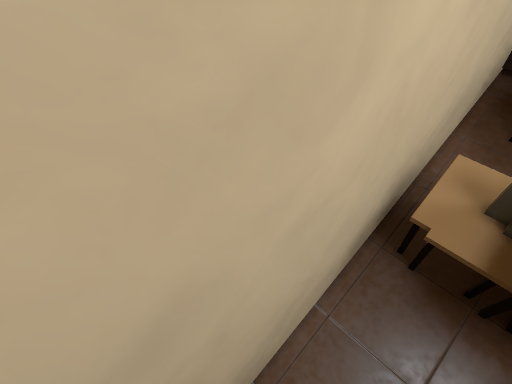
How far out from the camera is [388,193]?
160.3 cm

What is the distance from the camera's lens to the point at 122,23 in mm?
231

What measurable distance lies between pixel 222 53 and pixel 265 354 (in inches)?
59.16

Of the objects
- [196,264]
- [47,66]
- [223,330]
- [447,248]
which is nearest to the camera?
[47,66]

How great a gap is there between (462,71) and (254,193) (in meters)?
1.309

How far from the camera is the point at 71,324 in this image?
0.366m

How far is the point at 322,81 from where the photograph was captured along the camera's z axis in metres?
0.493

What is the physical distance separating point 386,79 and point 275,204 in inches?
15.78

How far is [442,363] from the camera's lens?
1535mm

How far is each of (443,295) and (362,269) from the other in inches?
17.61

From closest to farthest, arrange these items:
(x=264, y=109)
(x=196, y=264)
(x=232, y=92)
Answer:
(x=232, y=92) → (x=264, y=109) → (x=196, y=264)

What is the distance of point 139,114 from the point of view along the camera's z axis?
28.2 centimetres

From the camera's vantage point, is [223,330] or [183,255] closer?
[183,255]

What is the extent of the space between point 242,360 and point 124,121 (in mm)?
1154

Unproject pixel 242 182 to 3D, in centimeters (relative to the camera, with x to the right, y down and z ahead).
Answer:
(-2.2, -1.5, 47.9)

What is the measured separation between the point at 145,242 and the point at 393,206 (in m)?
1.967

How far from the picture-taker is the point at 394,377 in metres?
1.541

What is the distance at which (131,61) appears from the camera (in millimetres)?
251

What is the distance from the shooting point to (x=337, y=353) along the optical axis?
164.2 centimetres

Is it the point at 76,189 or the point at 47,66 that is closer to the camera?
the point at 47,66

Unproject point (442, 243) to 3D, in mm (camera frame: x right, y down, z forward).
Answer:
(859, 237, 1373)

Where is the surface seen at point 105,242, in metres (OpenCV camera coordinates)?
(-0.170, 0.057, 0.336)

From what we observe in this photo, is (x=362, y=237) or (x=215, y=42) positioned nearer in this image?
(x=215, y=42)
